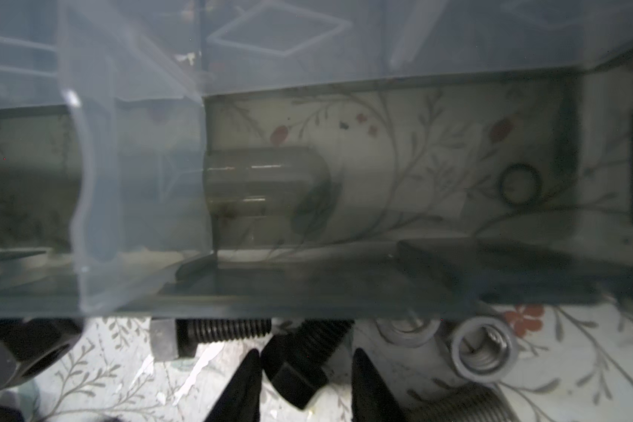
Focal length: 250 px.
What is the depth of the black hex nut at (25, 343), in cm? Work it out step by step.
Real size ~ 2.2 cm
Endpoints: (13, 328), (45, 369)
Size in pixels = sqrt((45 - 13)**2 + (369 - 328)**2) = 52 px
Distance = focal length * real size / size in pixels = 250 * 2.2 / 52 = 10.6 cm
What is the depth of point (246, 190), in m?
0.102
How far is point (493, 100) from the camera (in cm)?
9.3
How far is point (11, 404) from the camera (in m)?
0.119
